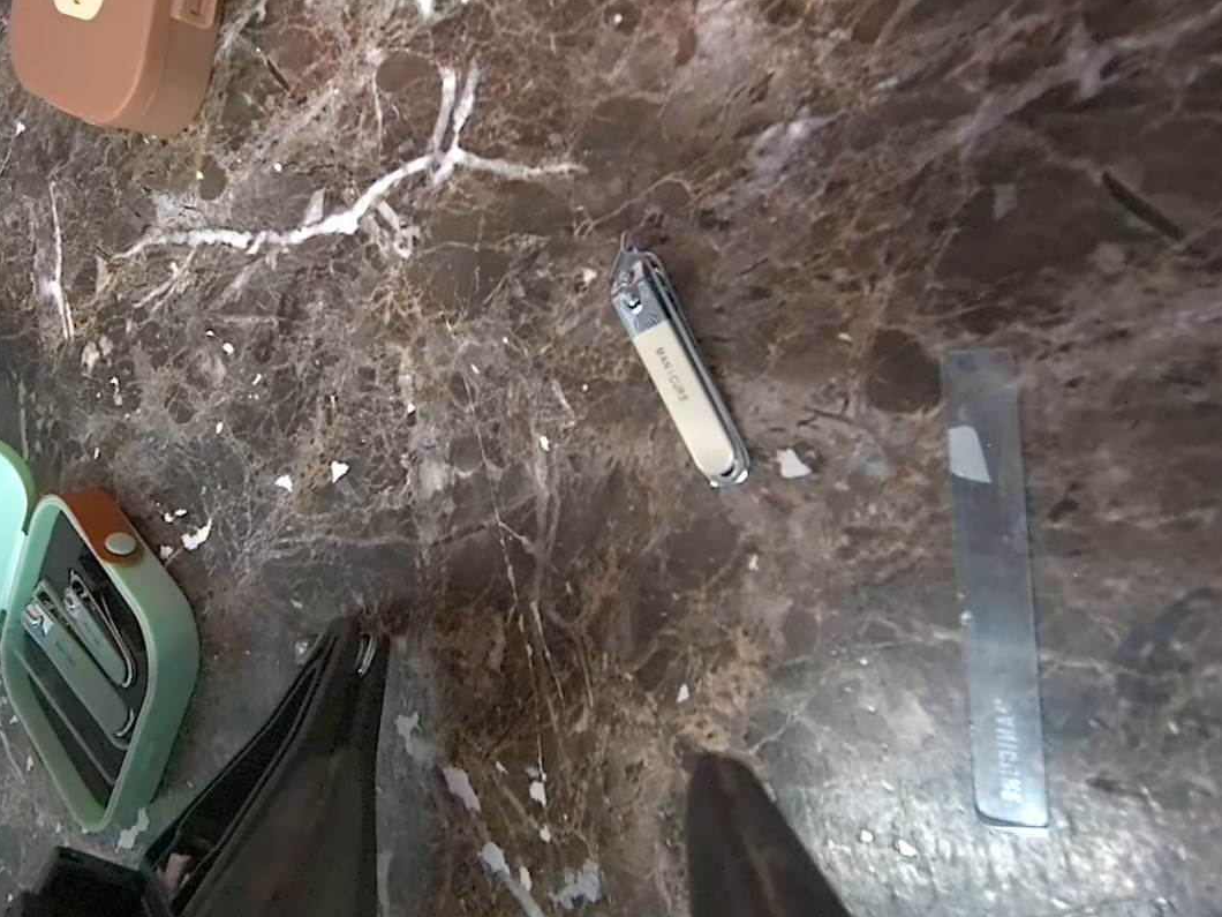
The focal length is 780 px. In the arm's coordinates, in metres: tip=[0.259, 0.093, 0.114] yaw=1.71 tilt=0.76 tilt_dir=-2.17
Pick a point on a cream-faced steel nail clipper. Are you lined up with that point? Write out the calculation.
Cream-faced steel nail clipper: at (679, 369)
Spot straight below the gripper: (782, 597)
Offset right in the image ≈ -0.021 m
Offset up in the image ≈ 0.049 m
Image right, in the arm's axes = (cos(yaw), sin(yaw)) = (cos(1.71), sin(1.71)) = (-0.139, 0.990)
Image up, in the arm's axes = (-sin(yaw), cos(yaw)) = (-0.990, -0.139)
Move = offset right × image right + offset up × image up = -0.021 × (-0.139, 0.990) + 0.049 × (-0.990, -0.139) = (-0.046, -0.028) m
New position = tip + move = (0.259, 0.093) + (-0.046, -0.028) = (0.213, 0.065) m
Length of the move = √((-0.046)² + (-0.028)²) = 0.054 m
Lined up (within 0.02 m)? 0.054 ≥ 0.02, so no
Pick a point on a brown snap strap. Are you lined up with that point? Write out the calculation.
Brown snap strap: at (110, 538)
Spot straight below the gripper: (782, 597)
Offset right in the image ≈ -0.265 m
Offset up in the image ≈ -0.016 m, after correcting for the viewing angle (in raw pixels, the point is above the landing spot)
Image right, in the arm's axes = (cos(yaw), sin(yaw)) = (cos(1.71), sin(1.71)) = (-0.139, 0.990)
Image up, in the arm's axes = (-sin(yaw), cos(yaw)) = (-0.990, -0.139)
Move = offset right × image right + offset up × image up = -0.265 × (-0.139, 0.990) + (-0.016) × (-0.990, -0.139) = (0.053, -0.260) m
New position = tip + move = (0.259, 0.093) + (0.053, -0.260) = (0.312, -0.167) m
Length of the move = √(0.053² + (-0.260)²) = 0.265 m
Lined up (within 0.02 m)? 0.265 ≥ 0.02, so no
